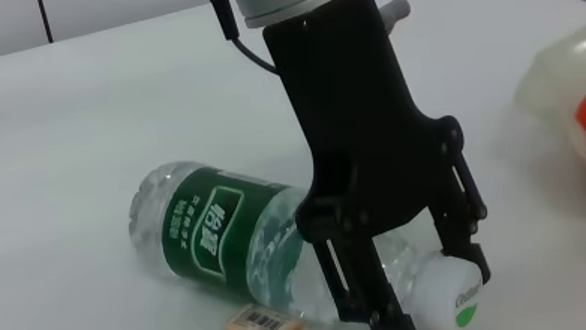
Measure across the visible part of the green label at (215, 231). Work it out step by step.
Physical size ~ 5.4 cm
Opposite edges: (202, 281), (232, 175)
Size in the image = sqrt((232 - 202)**2 + (281 - 175)**2) = 110 px
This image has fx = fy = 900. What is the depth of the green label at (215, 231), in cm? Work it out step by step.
Distance from the camera = focal length * physical size / size in the image = 900 * 5.4 / 110 = 44.2 cm
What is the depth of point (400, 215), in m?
0.357
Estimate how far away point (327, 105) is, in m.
0.346
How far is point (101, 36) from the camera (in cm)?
87.4
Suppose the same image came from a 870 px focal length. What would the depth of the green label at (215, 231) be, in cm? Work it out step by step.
Distance from the camera = focal length * physical size / size in the image = 870 * 5.4 / 110 = 42.7 cm
